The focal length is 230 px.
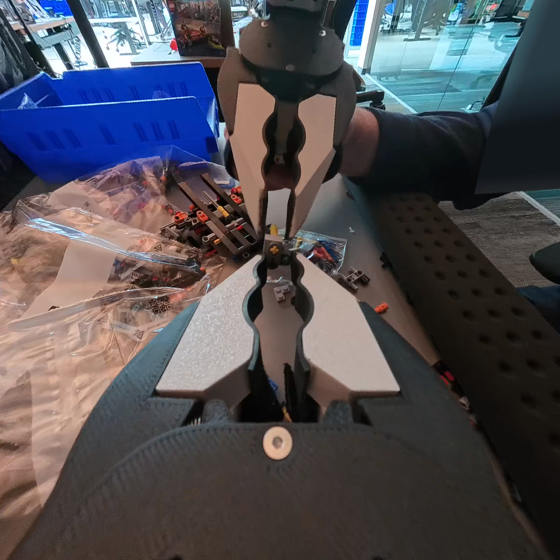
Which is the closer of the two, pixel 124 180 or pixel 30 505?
pixel 30 505

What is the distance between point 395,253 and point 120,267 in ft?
0.910

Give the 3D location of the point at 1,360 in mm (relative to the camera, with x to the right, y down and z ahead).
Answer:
(-182, 53, 154)

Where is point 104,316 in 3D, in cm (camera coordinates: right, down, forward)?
(-13.7, 2.9, 18.4)

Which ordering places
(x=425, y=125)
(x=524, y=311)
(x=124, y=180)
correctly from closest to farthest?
(x=524, y=311) < (x=425, y=125) < (x=124, y=180)

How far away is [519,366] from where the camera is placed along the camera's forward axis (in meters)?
0.170

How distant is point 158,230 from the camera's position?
29.9 centimetres

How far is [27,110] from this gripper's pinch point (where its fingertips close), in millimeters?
402

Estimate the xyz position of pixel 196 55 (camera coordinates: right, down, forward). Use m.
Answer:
(-0.432, -1.166, 1.220)

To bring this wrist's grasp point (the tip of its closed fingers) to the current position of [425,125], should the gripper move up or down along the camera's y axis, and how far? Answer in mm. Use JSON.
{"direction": "up", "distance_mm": 156}

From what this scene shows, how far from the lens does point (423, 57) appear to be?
3337mm

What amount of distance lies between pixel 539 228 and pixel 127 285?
2009mm

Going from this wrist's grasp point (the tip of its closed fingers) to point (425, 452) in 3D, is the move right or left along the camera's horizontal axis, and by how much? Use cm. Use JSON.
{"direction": "right", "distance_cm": 3.2}

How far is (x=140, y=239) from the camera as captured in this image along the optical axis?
0.826 feet

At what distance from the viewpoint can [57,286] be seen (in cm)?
21.2

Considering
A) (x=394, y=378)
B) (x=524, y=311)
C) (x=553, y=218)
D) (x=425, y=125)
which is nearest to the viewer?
(x=394, y=378)

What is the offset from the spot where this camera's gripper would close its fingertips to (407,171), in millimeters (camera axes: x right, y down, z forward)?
(153, -114, 130)

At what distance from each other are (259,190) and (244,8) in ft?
9.931

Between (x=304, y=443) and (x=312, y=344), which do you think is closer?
(x=304, y=443)

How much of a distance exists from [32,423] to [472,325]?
0.311 meters

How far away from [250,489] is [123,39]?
18.739 feet

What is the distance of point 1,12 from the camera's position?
1.202ft

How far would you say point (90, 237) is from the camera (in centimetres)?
23.1

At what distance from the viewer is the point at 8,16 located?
177.5 cm

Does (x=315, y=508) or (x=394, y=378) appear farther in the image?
(x=394, y=378)

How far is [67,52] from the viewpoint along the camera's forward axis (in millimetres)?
2680

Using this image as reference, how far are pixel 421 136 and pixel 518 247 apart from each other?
1.502 meters
